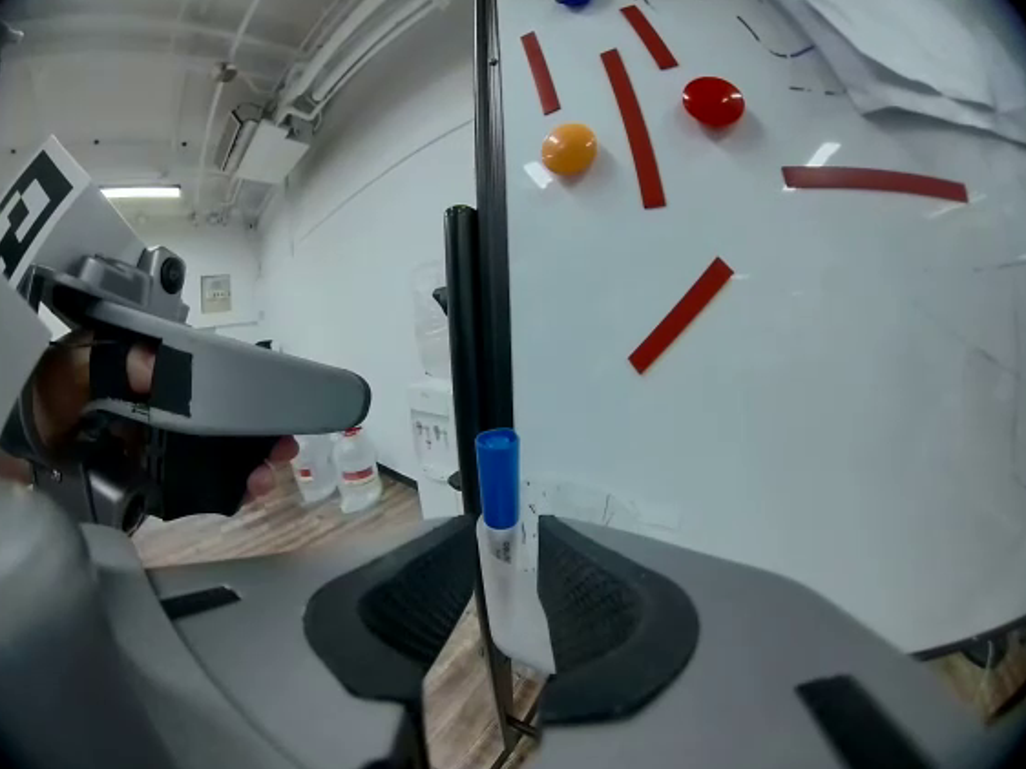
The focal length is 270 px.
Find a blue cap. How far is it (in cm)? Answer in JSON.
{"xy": [495, 446], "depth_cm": 10.8}
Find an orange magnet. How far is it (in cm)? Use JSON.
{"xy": [568, 148], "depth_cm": 11.1}
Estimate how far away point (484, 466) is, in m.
0.108
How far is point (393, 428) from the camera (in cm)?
182.5
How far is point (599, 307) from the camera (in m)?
0.131
